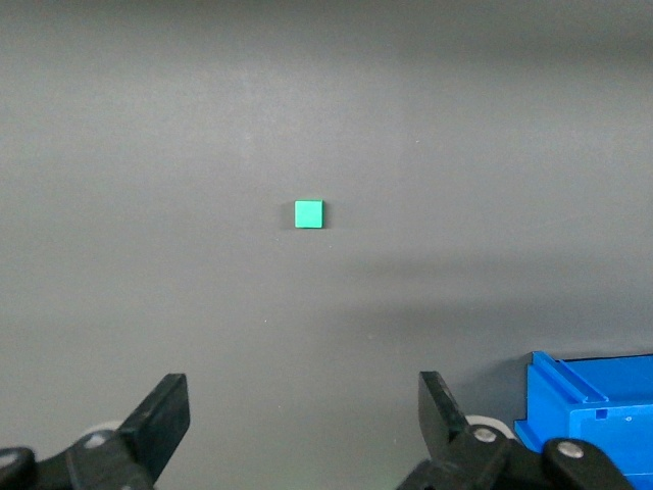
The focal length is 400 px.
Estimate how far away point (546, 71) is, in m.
0.524
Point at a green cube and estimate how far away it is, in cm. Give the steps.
Position in the image: (309, 211)
Edge pixels: (309, 200), (309, 228)
Apparent span = 228 - 200 = 28 px
Physical span ~ 3.8 cm
Distance from the camera = focal length * physical span / apparent span = 400 * 3.8 / 28 = 54.3 cm
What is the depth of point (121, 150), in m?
0.548
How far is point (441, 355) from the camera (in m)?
0.598
